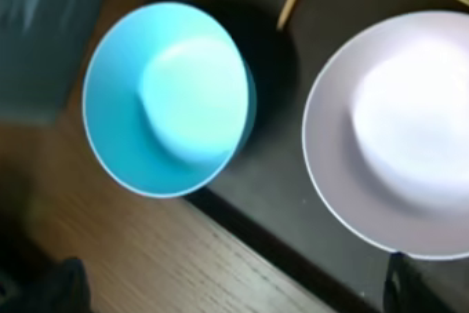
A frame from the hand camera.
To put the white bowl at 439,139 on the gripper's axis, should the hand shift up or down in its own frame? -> down
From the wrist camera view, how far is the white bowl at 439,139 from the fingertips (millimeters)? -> 199 millimeters
